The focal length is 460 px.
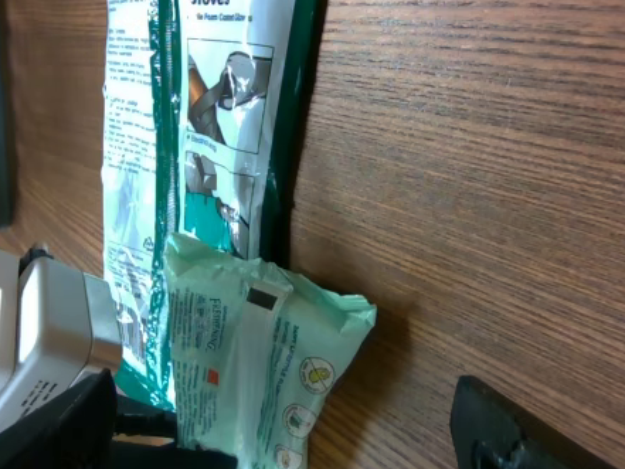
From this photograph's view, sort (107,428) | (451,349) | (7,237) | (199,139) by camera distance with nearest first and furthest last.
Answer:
(107,428)
(451,349)
(199,139)
(7,237)

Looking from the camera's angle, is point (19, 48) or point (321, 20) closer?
point (321, 20)

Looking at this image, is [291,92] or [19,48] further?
[19,48]

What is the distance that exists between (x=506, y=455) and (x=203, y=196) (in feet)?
0.508

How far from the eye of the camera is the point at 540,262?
12.7 cm

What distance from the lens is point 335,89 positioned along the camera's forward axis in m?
0.160

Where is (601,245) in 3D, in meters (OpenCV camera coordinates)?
(0.071, 0.003, 0.117)

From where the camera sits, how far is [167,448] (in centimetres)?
17.3

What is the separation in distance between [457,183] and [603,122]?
38 millimetres

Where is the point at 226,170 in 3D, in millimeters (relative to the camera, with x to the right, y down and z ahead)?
(-35, -25, 181)

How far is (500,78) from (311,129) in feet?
0.222

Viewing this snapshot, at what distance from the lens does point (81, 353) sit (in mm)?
123

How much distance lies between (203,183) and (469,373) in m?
0.127

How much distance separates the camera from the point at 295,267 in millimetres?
187

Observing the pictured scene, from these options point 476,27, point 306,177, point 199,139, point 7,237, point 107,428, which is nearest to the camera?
point 107,428

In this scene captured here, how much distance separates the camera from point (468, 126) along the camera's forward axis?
0.435ft

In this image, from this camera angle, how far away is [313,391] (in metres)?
0.157

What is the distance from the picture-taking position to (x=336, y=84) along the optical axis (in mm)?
159

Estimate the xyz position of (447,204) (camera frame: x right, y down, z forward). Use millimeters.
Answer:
(40, -9, 141)

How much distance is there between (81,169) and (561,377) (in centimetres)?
30.3

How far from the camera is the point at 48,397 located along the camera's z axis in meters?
0.124

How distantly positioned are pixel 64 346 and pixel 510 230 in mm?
125
